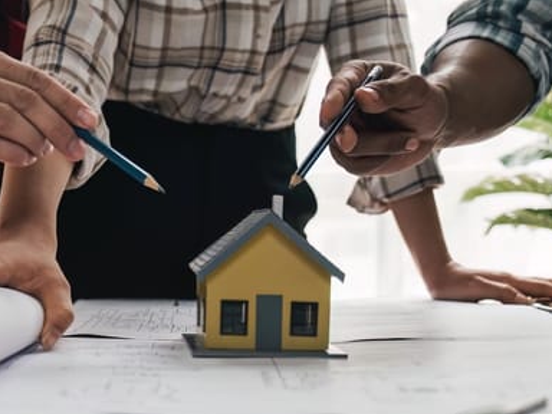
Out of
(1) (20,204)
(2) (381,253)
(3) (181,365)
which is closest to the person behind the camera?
(3) (181,365)

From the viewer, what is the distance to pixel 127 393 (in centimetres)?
47

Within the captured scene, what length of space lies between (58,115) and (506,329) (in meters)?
0.49

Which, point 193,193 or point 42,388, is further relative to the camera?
point 193,193

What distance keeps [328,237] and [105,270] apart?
1.73 meters

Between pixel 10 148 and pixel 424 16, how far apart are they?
2255 mm

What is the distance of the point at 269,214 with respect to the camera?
64 cm

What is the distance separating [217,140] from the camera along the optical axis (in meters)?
1.08

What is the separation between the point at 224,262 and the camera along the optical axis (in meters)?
0.64

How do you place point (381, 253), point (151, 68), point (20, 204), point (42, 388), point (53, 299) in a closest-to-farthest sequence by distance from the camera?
1. point (42, 388)
2. point (53, 299)
3. point (20, 204)
4. point (151, 68)
5. point (381, 253)

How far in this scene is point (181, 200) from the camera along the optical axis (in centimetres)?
107

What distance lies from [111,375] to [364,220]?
90.5 inches

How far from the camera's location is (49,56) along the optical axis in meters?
0.86

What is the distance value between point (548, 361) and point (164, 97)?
2.04ft

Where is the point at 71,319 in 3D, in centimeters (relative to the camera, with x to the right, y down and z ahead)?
(-18, 10, 66)

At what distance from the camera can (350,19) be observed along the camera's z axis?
3.70ft

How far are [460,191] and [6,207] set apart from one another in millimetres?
2207

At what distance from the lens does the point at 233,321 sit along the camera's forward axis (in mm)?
638

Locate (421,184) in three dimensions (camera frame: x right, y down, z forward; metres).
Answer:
(0.22, -0.03, 1.17)

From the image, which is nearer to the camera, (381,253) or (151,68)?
(151,68)

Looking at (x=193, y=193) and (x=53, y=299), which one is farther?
(x=193, y=193)

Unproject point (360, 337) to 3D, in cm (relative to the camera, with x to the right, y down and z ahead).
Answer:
(8, 12, 73)

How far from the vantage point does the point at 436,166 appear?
3.83 ft
